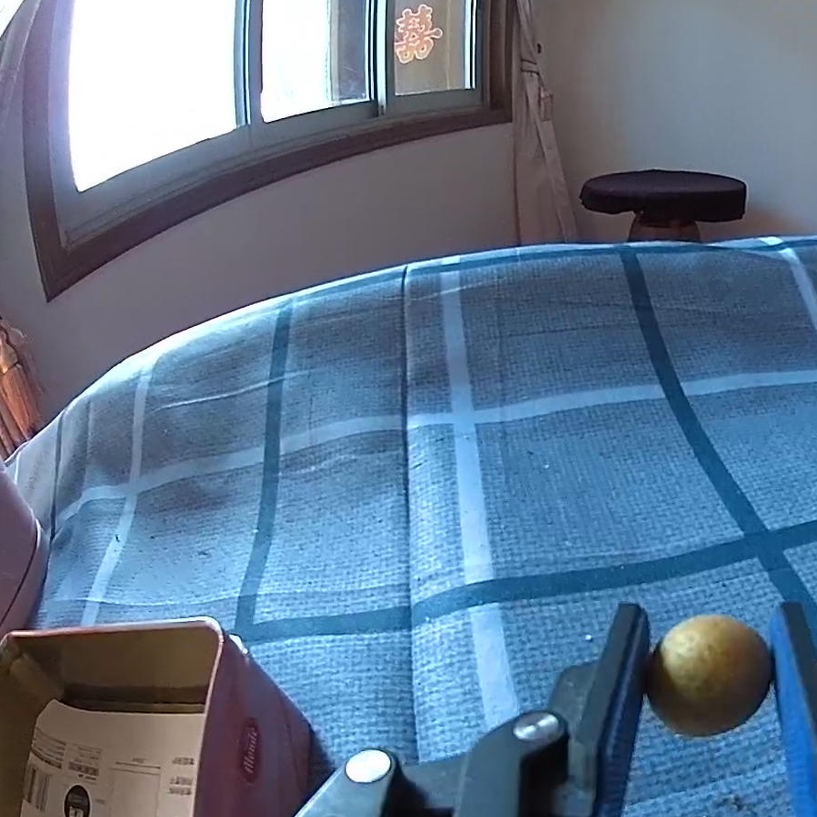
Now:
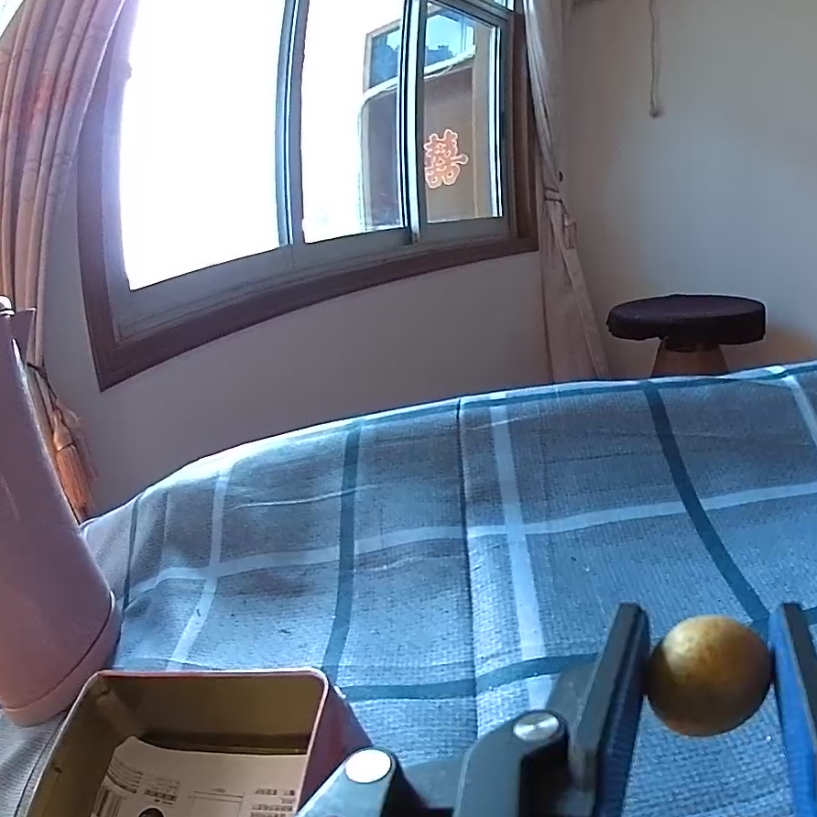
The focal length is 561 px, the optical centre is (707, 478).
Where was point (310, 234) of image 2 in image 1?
[269, 113]
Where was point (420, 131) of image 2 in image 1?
[392, 6]
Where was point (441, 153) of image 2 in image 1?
[415, 28]
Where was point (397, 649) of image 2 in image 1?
[323, 570]
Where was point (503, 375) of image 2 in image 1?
[464, 243]
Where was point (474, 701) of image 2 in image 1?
[409, 636]
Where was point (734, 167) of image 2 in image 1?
[723, 45]
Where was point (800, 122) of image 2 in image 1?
[798, 6]
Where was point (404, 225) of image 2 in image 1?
[370, 99]
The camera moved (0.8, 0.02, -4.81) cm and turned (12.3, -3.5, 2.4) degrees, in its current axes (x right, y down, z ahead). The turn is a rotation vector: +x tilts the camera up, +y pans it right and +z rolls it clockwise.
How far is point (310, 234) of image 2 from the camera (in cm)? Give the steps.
Same point in image 1: (269, 113)
Lens distortion: too large to triangulate
Depth ≈ 108.9 cm
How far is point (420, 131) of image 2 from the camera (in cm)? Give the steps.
Same point in image 1: (392, 6)
Lens distortion: too large to triangulate
Depth ≈ 134.7 cm
